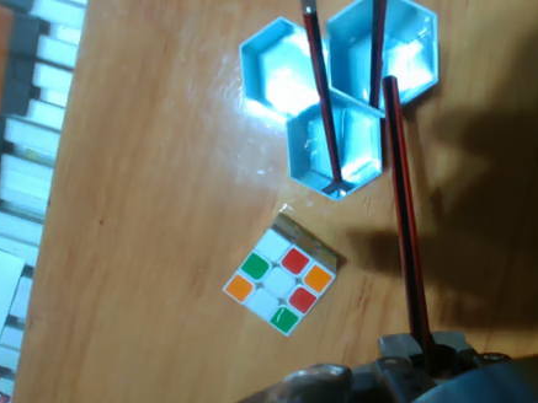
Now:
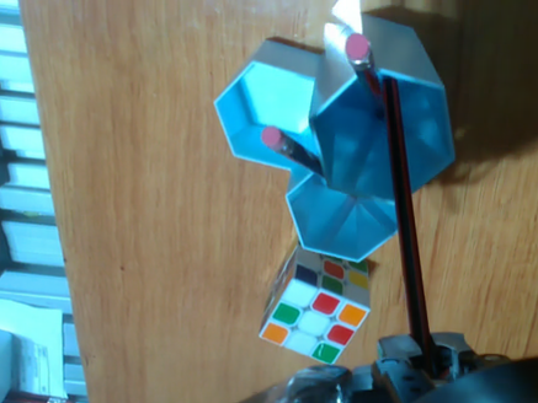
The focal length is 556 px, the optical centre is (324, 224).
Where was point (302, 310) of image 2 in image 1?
[271, 264]
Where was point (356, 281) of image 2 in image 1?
[326, 257]
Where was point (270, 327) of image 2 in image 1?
[236, 279]
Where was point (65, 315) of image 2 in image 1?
[27, 266]
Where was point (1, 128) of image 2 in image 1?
[38, 65]
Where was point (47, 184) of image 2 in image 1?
[59, 126]
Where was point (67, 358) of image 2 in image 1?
[10, 318]
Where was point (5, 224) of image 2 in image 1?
[4, 156]
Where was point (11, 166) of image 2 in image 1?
[32, 102]
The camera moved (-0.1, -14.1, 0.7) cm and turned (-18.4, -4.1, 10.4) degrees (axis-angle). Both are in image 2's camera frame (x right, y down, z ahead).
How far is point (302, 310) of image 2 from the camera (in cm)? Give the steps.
In image 1: (271, 264)
Lens distortion: small
Corrected for the turn = (271, 264) rotated by (18.4, 4.1, -10.4) degrees = (302, 89)
Disparity in y = 89 - 310 = -221 px
Pixels from centre = 89 - 224 = -135 px
Depth = (focal length * move down - pixels from centre * move ahead) / disparity = (556 * (-14.1) - (-135) * 0.7) / (-221) = (-7839.6 - (-94.5)) / (-221) = -7745.1 / (-221) = 35.0 cm
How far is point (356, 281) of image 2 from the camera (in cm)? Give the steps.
In image 1: (326, 257)
Lens distortion: small
Corrected for the turn = (326, 257) rotated by (18.4, 4.1, -10.4) degrees = (356, 71)
Disparity in y = 71 - 281 = -210 px
Pixels from centre = 71 - 224 = -153 px
Depth = (focal length * move down - pixels from centre * move ahead) / disparity = (556 * (-14.1) - (-153) * 0.7) / (-210) = (-7839.6 - (-107.1)) / (-210) = -7732.5 / (-210) = 36.8 cm
